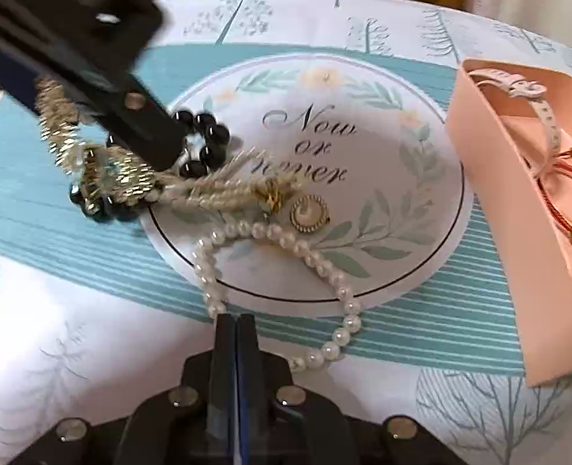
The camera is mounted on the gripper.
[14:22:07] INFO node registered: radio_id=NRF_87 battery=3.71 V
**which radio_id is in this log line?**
The radio_id is NRF_87.

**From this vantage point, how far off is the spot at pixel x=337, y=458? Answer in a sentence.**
The spot at pixel x=337, y=458 sits about 2.4 in away.

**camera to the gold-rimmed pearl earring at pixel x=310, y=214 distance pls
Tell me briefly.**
7.0 in from the camera.

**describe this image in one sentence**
Black gripper jaws are open over a patterned teal and white surface with a loop of white pearl-like beads, a pile of beaded and gold jewelry, a small round gold-rimmed piece, and a pink box on the right.

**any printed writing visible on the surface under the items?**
Yes, it has "Now or never" printed on it.

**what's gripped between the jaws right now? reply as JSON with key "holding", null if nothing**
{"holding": null}

